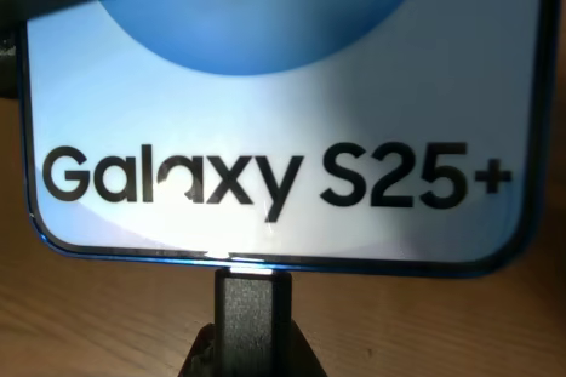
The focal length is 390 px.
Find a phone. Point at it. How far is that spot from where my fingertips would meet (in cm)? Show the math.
Where the fingertips would meet: pixel (237, 361), depth ≈ 9.5 cm
Phone: pixel (268, 133), depth ≈ 6.1 cm
Ahead = object depth - fingertip depth = 6.1 - 9.5 = -3.4 cm
Right of the fingertips ≈ 0.5 cm
Down from the fingertips ≈ -4.8 cm
Distance = √(ahead² + right² + down²) = √((-3.4)² + 0.5² + (-4.8)²) = 5.9 cm
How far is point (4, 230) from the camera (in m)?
0.326
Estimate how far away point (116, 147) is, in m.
0.066
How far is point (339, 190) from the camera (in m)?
0.060
